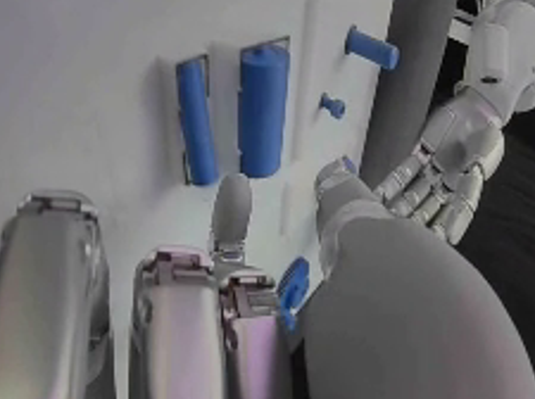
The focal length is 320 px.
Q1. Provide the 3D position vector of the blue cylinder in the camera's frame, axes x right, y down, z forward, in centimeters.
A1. -1.1, -6.4, 15.4

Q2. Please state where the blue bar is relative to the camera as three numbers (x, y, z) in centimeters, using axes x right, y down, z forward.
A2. -4.4, -5.5, 13.4

